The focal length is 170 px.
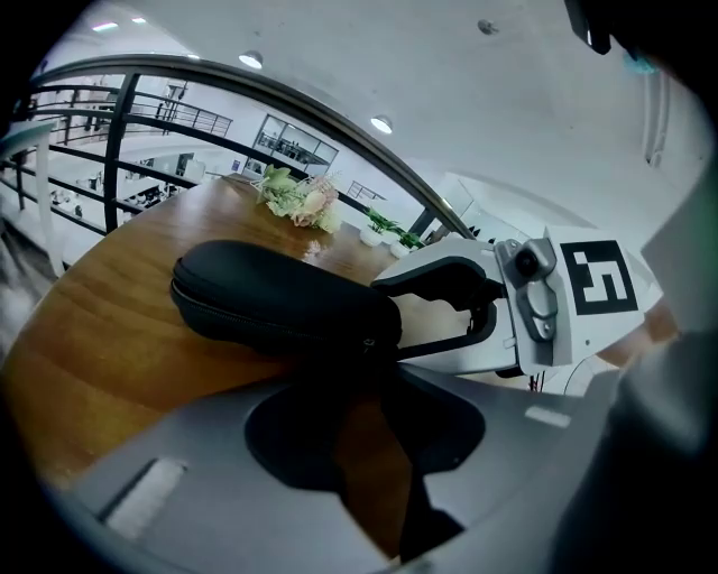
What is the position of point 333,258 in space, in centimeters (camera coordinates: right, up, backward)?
(-4.5, 3.8, -27.1)

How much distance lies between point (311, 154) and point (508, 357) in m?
5.951

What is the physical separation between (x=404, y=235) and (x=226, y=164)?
5.869 metres

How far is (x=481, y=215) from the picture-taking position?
11.174 ft

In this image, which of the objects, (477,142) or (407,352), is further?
(477,142)

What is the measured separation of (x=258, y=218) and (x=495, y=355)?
32.5 cm

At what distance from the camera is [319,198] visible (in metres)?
0.270

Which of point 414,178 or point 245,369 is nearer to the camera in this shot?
point 245,369

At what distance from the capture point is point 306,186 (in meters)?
0.281

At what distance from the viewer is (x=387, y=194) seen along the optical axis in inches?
153.61

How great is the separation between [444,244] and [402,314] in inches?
5.79

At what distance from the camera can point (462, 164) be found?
217.3 cm

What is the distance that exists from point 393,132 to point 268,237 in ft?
15.499

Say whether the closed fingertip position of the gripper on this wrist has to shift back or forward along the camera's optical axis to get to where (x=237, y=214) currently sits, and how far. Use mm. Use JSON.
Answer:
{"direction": "forward", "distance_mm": 96}

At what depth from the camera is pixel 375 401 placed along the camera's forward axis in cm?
12.6

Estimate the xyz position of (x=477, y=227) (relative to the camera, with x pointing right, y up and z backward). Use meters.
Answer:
(2.758, 1.299, -3.475)

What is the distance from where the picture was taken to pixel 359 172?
15.573 ft

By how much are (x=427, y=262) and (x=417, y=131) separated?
13.379ft

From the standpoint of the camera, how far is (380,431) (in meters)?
0.102

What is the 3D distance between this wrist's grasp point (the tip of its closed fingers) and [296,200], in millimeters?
289

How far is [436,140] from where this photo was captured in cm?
241.7

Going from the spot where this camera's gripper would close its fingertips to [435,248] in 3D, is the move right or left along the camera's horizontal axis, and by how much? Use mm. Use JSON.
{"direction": "right", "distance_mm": 56}

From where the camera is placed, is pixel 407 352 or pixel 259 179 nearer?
pixel 407 352

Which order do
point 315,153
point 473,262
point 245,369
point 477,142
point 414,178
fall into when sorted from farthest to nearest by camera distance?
point 315,153 > point 477,142 > point 414,178 > point 473,262 > point 245,369

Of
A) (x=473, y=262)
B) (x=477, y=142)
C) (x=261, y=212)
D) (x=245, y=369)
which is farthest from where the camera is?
(x=477, y=142)

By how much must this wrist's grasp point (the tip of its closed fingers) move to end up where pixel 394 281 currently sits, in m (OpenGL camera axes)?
(0.018, 0.053, -0.022)

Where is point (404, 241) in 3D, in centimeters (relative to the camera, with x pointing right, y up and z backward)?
(13.2, 12.2, -50.2)
